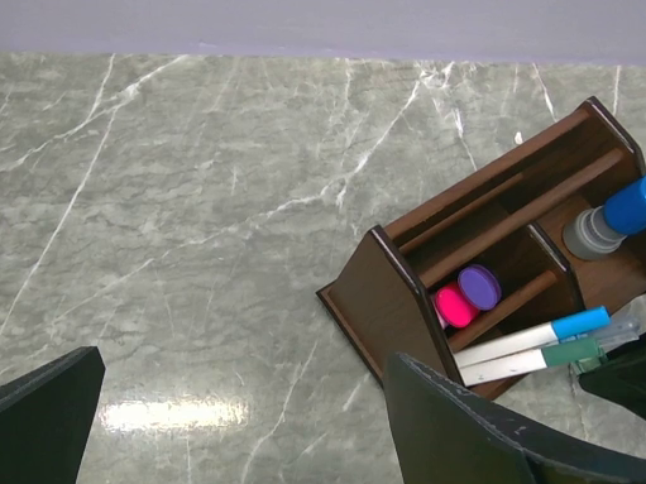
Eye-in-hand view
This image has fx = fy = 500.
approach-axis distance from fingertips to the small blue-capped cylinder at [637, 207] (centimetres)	14.7
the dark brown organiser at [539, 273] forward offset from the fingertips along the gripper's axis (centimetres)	14.1
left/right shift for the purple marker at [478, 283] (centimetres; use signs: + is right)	+12.4
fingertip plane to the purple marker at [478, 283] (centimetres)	10.2
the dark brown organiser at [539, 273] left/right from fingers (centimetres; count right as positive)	+18.7
